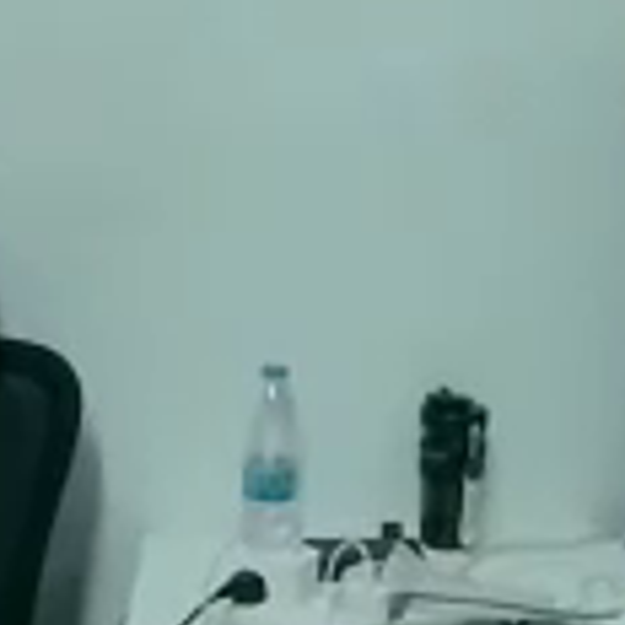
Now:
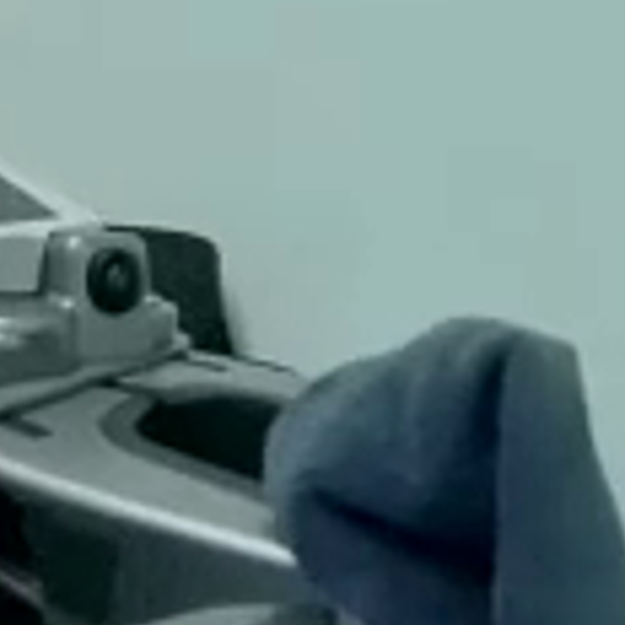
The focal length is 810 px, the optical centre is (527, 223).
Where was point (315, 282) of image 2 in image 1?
[67, 255]
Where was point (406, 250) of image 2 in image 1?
[161, 226]
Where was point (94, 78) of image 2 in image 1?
out of view
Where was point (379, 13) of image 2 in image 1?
out of view
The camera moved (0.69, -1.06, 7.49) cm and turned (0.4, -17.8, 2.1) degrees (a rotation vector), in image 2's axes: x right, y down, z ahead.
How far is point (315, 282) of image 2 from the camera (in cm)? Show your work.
Same point in image 1: (67, 255)
Lens distortion: too large to triangulate
Depth by eye ≈ 92.3 cm
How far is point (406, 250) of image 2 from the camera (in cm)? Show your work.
Same point in image 1: (161, 226)
Lens distortion: too large to triangulate
Depth by eye ≈ 92.7 cm
